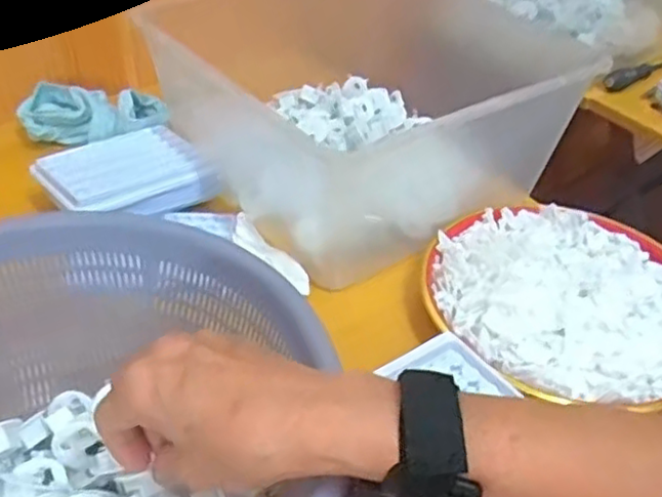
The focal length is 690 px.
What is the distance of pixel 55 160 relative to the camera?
0.583m

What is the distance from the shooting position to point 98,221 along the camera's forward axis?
41.9 centimetres

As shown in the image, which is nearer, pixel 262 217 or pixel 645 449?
pixel 645 449

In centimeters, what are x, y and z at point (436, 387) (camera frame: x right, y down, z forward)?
(4.3, 5.7, 28.0)

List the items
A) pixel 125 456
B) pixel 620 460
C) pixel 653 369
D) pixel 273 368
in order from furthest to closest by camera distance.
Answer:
pixel 653 369 > pixel 125 456 > pixel 273 368 > pixel 620 460

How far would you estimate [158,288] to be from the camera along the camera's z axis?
0.441 m

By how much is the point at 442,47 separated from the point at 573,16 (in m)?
0.288

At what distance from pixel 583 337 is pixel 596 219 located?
137mm

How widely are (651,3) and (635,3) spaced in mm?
38

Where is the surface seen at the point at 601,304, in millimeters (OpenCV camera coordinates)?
(200, 42, 514)

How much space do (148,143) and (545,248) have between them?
1.148ft

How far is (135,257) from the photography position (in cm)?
43.4

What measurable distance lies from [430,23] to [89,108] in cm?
35.0

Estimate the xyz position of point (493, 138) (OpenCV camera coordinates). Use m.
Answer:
(0.150, -0.101, 0.648)

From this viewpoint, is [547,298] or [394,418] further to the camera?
[547,298]

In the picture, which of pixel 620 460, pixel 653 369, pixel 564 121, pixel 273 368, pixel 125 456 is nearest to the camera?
pixel 620 460

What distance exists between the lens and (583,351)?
48.9 centimetres

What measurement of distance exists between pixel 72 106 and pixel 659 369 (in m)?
0.564

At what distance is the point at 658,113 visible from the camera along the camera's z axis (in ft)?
2.665

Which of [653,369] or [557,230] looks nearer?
[653,369]

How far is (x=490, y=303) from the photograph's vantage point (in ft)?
1.631

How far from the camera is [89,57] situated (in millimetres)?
749

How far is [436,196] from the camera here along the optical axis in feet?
2.069
